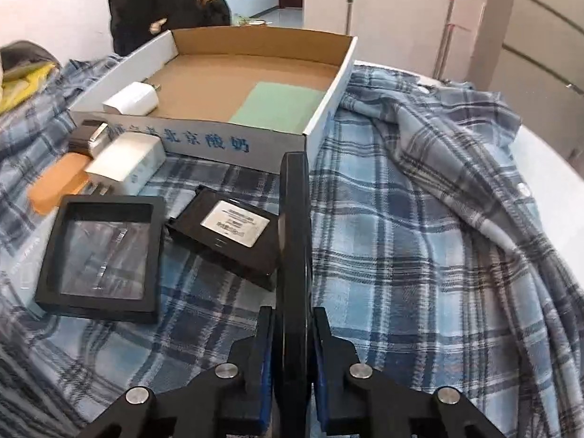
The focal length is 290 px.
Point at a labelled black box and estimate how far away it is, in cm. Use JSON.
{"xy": [232, 228], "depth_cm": 14.5}
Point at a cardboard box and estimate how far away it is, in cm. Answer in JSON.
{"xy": [242, 72], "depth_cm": 26.9}
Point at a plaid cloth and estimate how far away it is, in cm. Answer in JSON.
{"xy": [431, 232], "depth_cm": 16.4}
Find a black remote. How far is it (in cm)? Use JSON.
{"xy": [294, 218], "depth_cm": 11.7}
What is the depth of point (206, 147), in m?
0.187
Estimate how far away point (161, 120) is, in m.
0.174
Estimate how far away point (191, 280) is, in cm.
14.8
